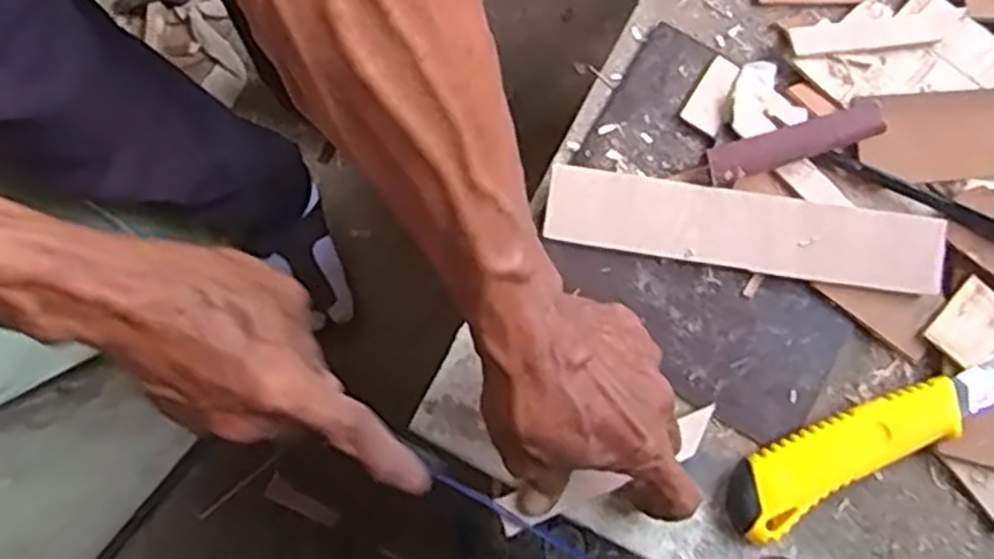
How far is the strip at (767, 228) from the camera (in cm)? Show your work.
Edge pixels: (546, 203), (943, 261)
Real size ≈ 22.2 cm
Apparent size = √((943 - 546)² + (261 - 203)²) = 401 px
Focal length ≈ 830 px
Depth = focal length × real size / apparent size = 830 × 22.2 / 401 = 46.0 cm
